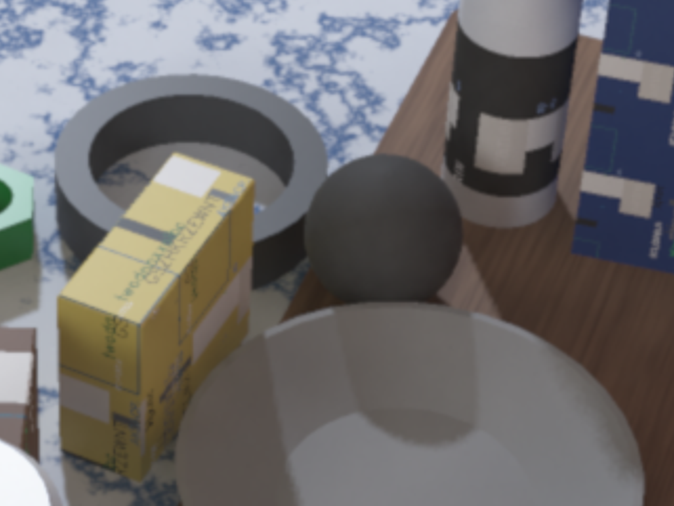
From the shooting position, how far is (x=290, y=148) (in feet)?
3.269

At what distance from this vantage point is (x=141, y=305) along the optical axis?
0.856 m

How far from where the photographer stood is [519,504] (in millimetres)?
894

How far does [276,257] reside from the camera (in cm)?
96.7
